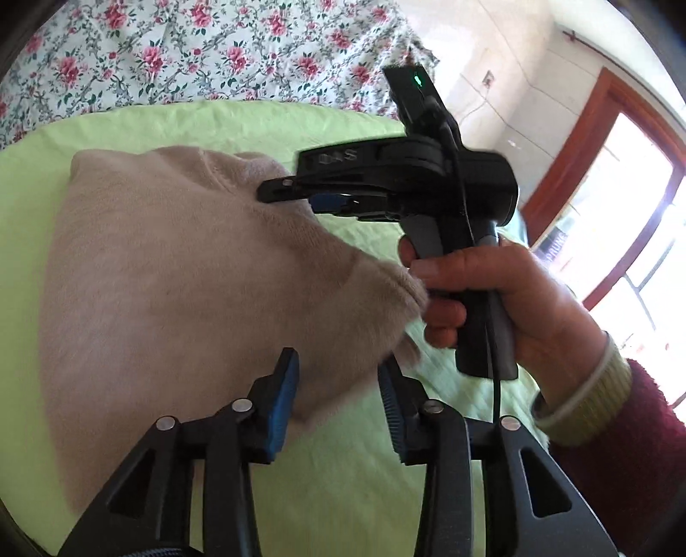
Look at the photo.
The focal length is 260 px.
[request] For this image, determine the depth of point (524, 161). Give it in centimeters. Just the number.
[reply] 131.0
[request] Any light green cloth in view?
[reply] yes
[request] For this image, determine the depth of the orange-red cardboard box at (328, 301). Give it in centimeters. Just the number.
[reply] no orange-red cardboard box in this image
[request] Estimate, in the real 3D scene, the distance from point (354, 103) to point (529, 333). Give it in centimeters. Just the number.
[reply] 59.0
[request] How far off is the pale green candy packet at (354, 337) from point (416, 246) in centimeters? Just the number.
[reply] not in the image
